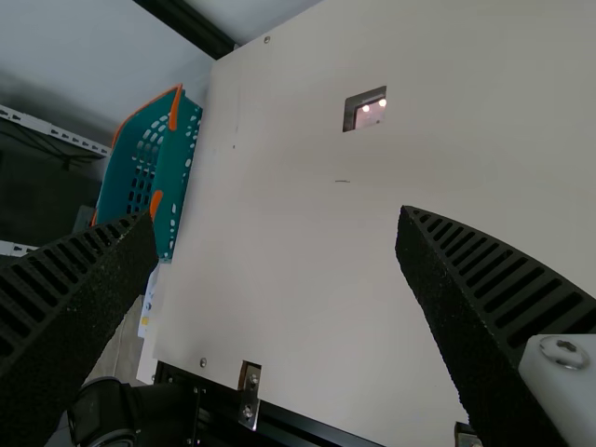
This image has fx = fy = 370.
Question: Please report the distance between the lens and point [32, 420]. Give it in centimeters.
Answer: Depth: 6.6 centimeters.

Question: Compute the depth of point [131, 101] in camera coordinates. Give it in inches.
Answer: Point [131, 101] sits about 43.7 inches away.

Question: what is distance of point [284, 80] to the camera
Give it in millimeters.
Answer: It's about 599 millimeters away.

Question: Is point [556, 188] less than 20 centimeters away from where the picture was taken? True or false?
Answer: False.

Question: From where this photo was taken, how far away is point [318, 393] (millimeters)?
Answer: Its depth is about 414 millimeters.

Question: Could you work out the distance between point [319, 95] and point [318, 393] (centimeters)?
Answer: About 39.9 centimeters apart.

